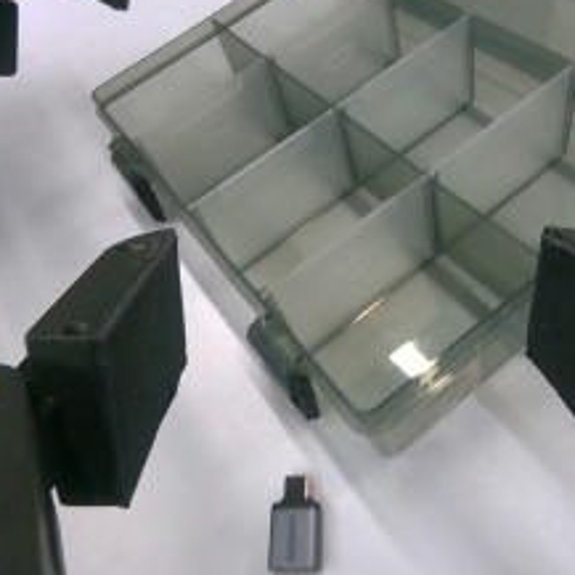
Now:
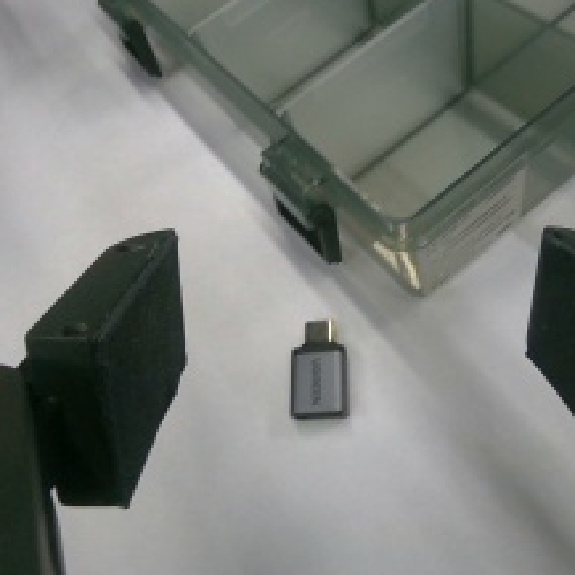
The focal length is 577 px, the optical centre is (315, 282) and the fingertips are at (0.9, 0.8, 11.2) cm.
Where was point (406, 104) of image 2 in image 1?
[382, 270]
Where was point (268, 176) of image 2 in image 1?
[254, 345]
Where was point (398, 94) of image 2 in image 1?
[374, 262]
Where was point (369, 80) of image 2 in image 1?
[346, 259]
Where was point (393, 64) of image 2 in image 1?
[368, 244]
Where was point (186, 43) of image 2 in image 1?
[186, 216]
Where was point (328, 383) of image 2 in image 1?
[303, 540]
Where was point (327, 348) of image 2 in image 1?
[303, 504]
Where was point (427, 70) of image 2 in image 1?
[400, 240]
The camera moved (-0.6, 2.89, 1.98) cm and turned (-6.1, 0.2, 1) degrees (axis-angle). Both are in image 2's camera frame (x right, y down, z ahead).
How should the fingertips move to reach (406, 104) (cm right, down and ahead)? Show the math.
Same point in image 1: (382, 270)
Lens distortion: small
Without the rotation = (382, 270) rotated by (6.1, -0.2, -1) degrees = (380, 207)
Shift in y = 207 - 104 = 103 px
Pixels from centre = 207 - 282 = -75 px
Depth = (focal length * move down - pixels from centre * move ahead) / shift = (577 * 2.89 - (-75) * 1.98) / 103 = (1667.53 - (-148.5)) / 103 = 1816.03 / 103 = 17.6 cm
Right of the camera = (x - centre x) * depth / focal length = (406 - 315) * 17.6 / 577 = 2.8 cm
Down from the camera = (y - centre y) * depth / focal length = (104 - 282) * 17.6 / 577 = -5.4 cm
From the fingertips = (right, down, depth) - fingertips = (2.8, -5.4, 17.6) - (0.9, 0.8, 11.2) = (1.9, -6.2, 6.4) cm
If I closed now, would that point be between the fingertips? no
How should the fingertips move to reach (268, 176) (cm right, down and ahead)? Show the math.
Same point in image 1: (254, 345)
Lens distortion: small
Without the rotation = (254, 345) rotated by (6.1, -0.2, -1) degrees = (253, 284)
Shift in y = 284 - 176 = 108 px
Pixels from centre = 284 - 282 = 2 px
Depth = (focal length * move down - pixels from centre * move ahead) / shift = (577 * 2.89 - 2 * 1.98) / 108 = (1667.53 - 3.96) / 108 = 1663.57 / 108 = 15.4 cm
Right of the camera = (x - centre x) * depth / focal length = (268 - 315) * 15.4 / 577 = -1.3 cm
Down from the camera = (y - centre y) * depth / focal length = (176 - 282) * 15.4 / 577 = -2.8 cm
From the fingertips = (right, down, depth) - fingertips = (-1.3, -2.8, 15.4) - (0.9, 0.8, 11.2) = (-2.2, -3.6, 4.2) cm
If I closed now, would that point be between the fingertips? no
